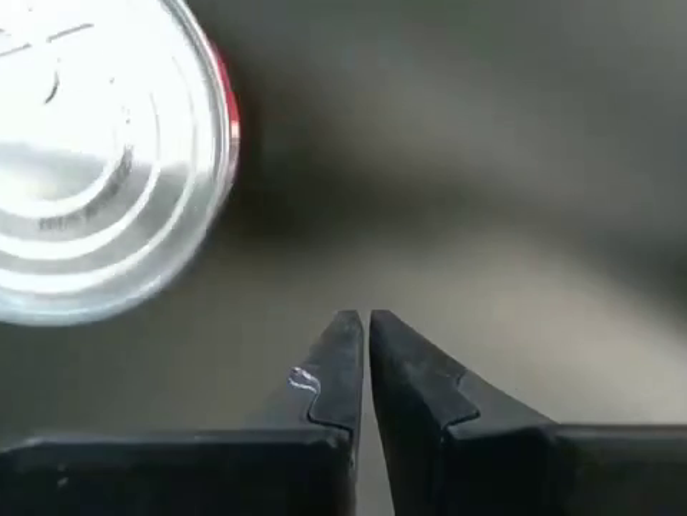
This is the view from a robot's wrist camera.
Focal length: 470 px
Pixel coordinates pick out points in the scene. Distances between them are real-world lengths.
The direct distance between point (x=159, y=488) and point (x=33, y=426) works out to 16.0 centimeters.
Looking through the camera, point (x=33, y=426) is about 15.7 centimeters away.
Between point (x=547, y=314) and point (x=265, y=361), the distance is 9.8 centimeters.
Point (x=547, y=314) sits 16.2 centimeters from the camera.
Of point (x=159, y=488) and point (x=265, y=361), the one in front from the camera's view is point (x=159, y=488).
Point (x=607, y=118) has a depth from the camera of 14.3 centimeters.
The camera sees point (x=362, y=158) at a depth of 14.2 centimeters.
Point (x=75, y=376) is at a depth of 15.5 centimeters.
